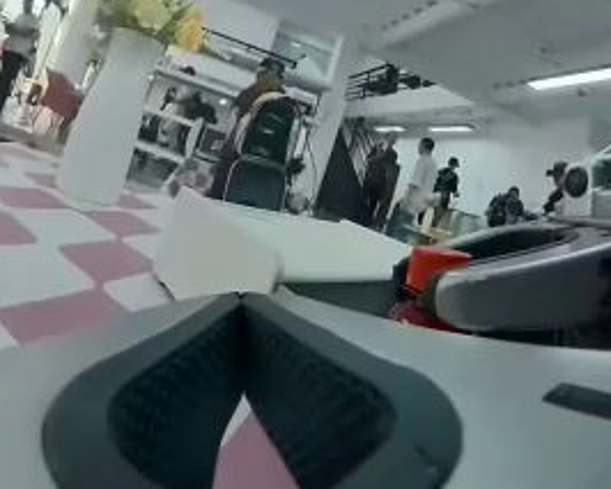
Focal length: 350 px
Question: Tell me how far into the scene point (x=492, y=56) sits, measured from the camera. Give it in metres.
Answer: 3.63 m

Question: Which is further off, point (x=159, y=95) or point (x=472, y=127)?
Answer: point (x=472, y=127)

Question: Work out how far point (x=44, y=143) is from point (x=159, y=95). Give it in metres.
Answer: 1.54 m

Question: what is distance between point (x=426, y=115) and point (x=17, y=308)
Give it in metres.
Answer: 5.29 m

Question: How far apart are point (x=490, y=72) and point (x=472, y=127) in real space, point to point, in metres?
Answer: 1.26 m

